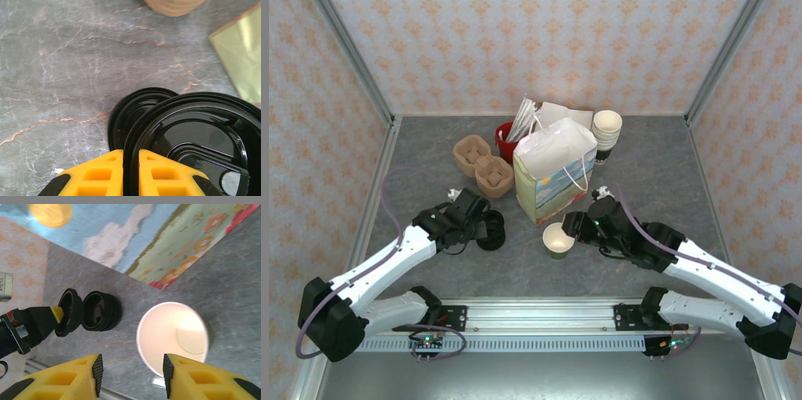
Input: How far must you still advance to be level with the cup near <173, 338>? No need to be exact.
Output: Estimated 15 cm.
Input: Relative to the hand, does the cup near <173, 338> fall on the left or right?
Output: Right, no doubt.
